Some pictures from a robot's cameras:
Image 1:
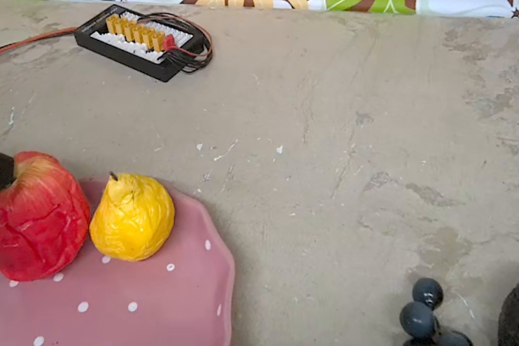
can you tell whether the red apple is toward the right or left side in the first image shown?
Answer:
left
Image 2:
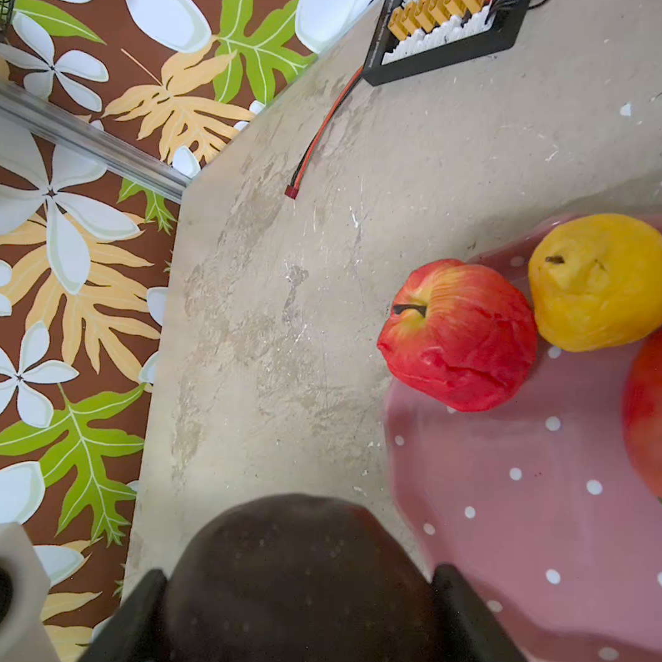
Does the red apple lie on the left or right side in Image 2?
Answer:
right
